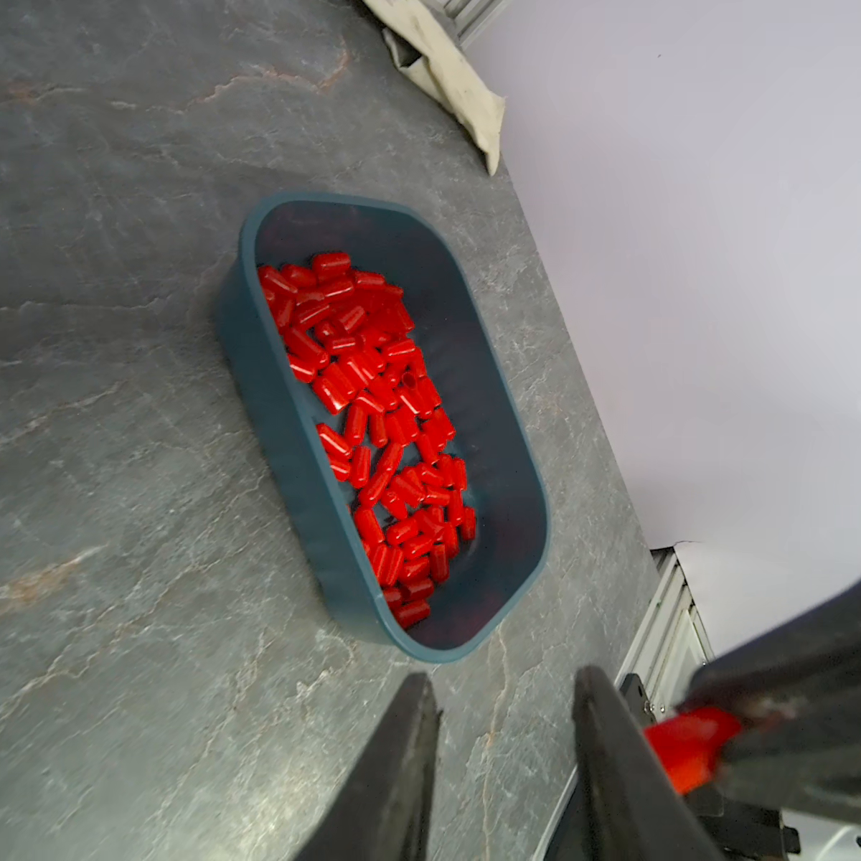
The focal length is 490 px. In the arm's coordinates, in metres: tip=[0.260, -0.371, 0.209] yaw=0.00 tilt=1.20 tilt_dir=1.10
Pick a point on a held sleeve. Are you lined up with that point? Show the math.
Held sleeve: pixel (689, 740)
Spot straight below the gripper: (150, 706)
Gap right in the image ≈ 0.018 m
Gap up in the image ≈ -0.007 m
Image right, in the arm's axes = (cos(yaw), sin(yaw)) = (cos(0.00), sin(0.00)) = (1.000, 0.000)
Image up, in the arm's axes = (-sin(yaw), cos(yaw)) = (0.000, 1.000)
Move = gap right × image right + gap up × image up = 0.018 × (1.000, 0.000) + (-0.007) × (0.000, 1.000) = (0.018, -0.007) m
Goal = tip + move = (0.260, -0.371) + (0.018, -0.007) = (0.278, -0.378) m
Length of the move = √(0.018² + (-0.007)²) = 0.019 m
Lined up (within 0.02 m)? 0.019 < 0.02, so yes
